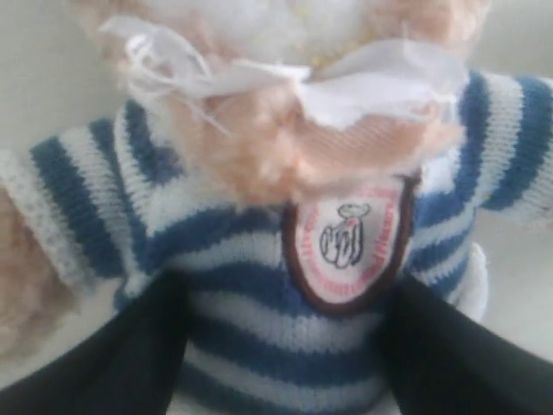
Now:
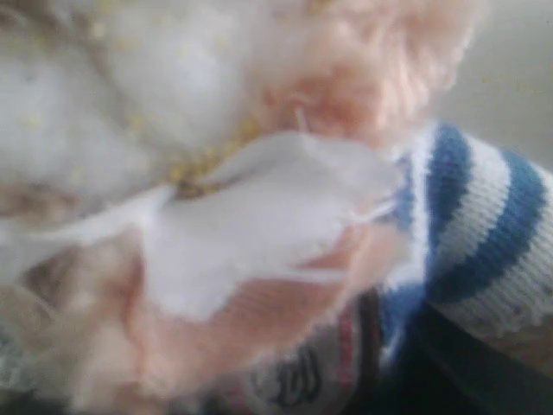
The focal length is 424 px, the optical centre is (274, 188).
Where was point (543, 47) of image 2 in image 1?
[551, 47]
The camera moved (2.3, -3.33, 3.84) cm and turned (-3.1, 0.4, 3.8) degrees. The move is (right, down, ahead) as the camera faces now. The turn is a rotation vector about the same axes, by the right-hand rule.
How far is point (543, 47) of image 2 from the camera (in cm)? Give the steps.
Same point in image 1: (551, 47)
Lens distortion: small
Corrected for the turn = (551, 47) rotated by (3.1, -0.4, -3.8) degrees = (542, 3)
Shift in y = 3 − 47 = -44 px
Pixels from centre = 3 − 188 = -185 px
Depth = (focal length × move down − pixels from centre × move ahead) ÷ shift = (424 × (-3.33) − (-185) × 3.84) ÷ (-44) = (-1411.92 − (-710.4)) ÷ (-44) = -701.52 ÷ (-44) = 15.9 cm
